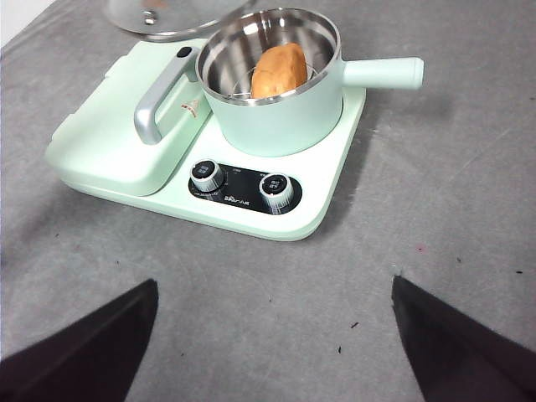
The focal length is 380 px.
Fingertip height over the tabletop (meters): 0.259
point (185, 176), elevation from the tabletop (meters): 0.055
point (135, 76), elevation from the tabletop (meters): 0.088
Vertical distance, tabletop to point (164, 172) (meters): 0.067
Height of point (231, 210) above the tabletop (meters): 0.054
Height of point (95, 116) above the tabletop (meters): 0.087
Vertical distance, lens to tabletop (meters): 0.375
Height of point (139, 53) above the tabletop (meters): 0.087
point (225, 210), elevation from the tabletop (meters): 0.053
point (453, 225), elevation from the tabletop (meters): 0.000
